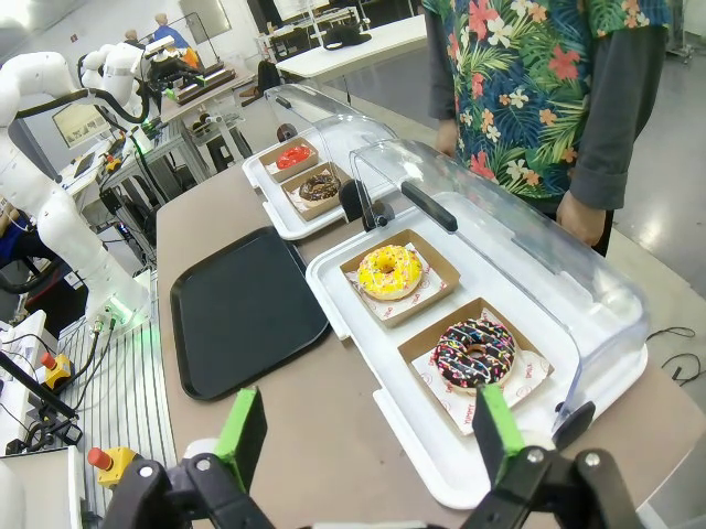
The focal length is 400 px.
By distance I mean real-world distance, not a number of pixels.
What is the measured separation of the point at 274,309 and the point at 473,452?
0.386 meters

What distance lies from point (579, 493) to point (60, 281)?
2181 millimetres

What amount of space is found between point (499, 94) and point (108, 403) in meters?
1.044

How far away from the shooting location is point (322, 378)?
516mm

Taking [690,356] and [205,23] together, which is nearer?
[690,356]

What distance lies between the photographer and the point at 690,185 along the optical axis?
5.038 ft

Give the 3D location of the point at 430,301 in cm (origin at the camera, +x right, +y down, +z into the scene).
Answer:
(10.4, 3.9, 53.2)

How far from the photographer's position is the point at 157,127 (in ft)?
7.371

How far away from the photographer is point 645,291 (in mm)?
1239

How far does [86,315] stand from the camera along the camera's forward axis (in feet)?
3.023

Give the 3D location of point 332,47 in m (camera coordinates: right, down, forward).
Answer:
(-0.120, -1.286, 2.027)

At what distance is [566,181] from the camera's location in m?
0.577

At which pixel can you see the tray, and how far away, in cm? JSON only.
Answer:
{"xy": [244, 310], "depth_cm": 65.9}

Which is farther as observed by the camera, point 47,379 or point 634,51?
point 47,379

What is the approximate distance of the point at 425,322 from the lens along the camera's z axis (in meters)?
0.526

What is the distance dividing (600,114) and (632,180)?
5.691ft

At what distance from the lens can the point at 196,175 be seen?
2.180m

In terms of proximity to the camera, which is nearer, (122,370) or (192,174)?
(122,370)
